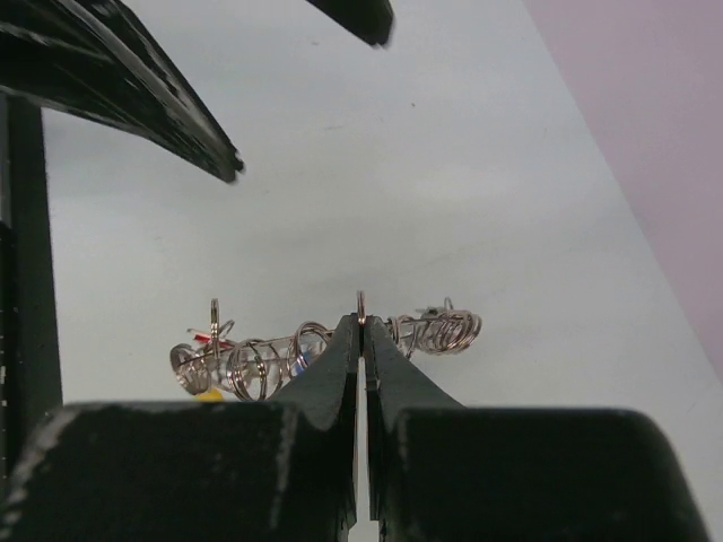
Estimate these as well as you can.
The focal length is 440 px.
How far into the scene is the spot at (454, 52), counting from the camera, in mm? ~635 mm.
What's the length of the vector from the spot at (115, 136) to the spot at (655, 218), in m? ~0.67 m.
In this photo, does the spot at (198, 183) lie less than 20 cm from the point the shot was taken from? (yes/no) No.
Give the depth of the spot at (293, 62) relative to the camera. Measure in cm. ~56 cm.
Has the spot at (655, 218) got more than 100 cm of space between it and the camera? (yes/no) No.
